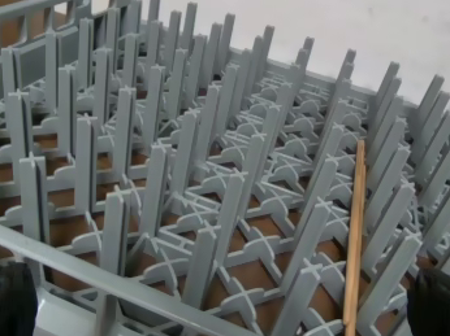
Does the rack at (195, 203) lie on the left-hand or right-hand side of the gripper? left
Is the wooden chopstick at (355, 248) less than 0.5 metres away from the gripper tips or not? yes
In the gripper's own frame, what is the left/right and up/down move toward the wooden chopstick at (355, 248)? right: 0.101 metres and down: 0.146 metres
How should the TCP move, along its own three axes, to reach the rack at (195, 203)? left: 0.023 metres, down: 0.128 metres and forward: 0.218 metres
